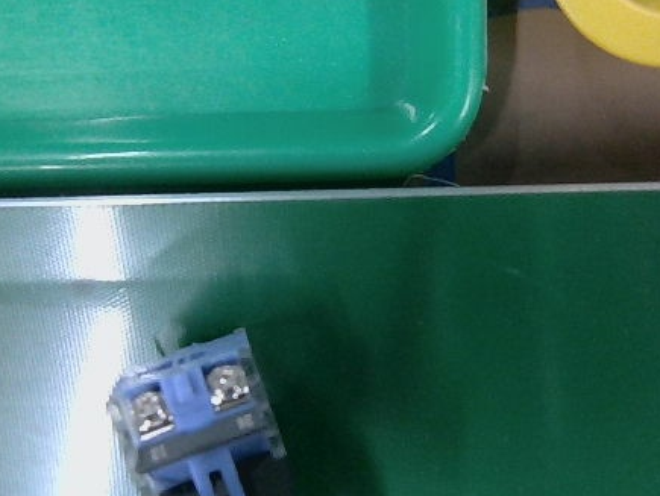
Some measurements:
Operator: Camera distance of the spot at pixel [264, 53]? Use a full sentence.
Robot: Along the camera's viewing axis, the spot at pixel [264, 53] is 0.227 m out.
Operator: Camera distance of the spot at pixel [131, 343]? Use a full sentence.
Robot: Along the camera's viewing axis, the spot at pixel [131, 343] is 0.173 m out.
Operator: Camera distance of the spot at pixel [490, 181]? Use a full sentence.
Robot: Along the camera's viewing axis, the spot at pixel [490, 181] is 0.228 m out.
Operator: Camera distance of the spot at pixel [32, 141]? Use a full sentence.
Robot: Along the camera's viewing axis, the spot at pixel [32, 141] is 0.223 m out.
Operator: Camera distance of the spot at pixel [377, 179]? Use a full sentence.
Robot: Along the camera's viewing axis, the spot at pixel [377, 179] is 0.211 m out.
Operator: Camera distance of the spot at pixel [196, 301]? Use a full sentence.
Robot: Along the camera's viewing axis, the spot at pixel [196, 301] is 0.171 m out.
